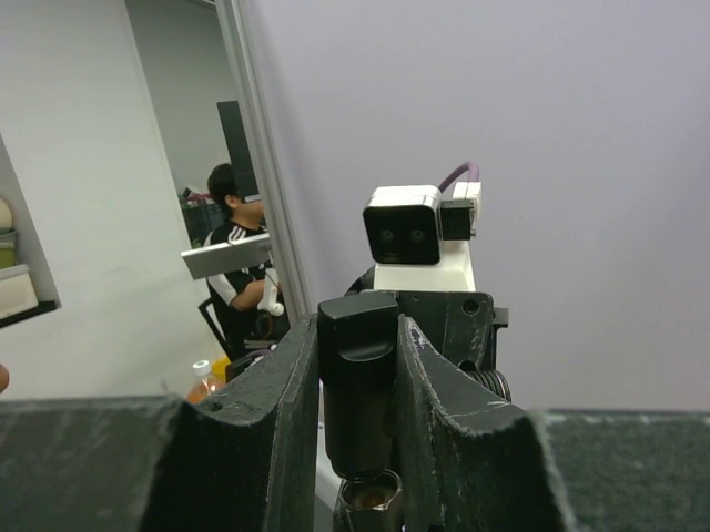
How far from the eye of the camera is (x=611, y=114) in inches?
20.34

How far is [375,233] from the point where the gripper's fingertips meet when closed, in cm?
11.0

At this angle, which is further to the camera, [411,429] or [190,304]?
[190,304]

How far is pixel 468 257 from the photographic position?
26.2 centimetres

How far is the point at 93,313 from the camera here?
2.164m

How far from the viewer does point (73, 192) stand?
7.030 feet

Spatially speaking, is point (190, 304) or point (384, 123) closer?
point (384, 123)

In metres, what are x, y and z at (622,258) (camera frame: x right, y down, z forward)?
(0.332, -0.018, 0.555)

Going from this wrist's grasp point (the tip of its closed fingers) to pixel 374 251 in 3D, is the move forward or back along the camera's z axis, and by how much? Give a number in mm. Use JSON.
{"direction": "forward", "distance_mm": 110}

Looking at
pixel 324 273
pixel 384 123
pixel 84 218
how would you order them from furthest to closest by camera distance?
pixel 84 218, pixel 324 273, pixel 384 123

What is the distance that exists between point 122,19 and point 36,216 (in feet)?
4.399

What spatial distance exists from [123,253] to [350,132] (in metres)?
2.120

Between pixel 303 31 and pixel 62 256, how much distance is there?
6.531ft

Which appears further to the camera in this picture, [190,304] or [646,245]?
[190,304]

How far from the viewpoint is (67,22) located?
222.3 centimetres

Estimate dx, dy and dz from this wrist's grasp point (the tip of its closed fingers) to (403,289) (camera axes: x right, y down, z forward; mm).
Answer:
(24, -8, 106)

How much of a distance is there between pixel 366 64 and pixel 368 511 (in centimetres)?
59.2

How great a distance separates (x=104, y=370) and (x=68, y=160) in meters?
1.067

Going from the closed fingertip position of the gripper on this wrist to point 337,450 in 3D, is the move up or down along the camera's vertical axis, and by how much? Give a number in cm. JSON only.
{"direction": "down", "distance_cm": 4.1}

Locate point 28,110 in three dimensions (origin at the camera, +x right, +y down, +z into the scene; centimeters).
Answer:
(-156.5, -75.9, 201.1)

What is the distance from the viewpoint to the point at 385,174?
641 millimetres

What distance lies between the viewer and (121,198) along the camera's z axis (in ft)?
7.776

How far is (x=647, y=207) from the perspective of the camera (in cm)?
52.9

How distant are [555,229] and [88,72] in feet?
8.611

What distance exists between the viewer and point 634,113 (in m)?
0.508

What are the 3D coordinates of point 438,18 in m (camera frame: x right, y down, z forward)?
(0.097, -0.330, 0.561)

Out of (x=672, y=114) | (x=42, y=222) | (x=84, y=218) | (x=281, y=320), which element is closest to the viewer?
(x=672, y=114)
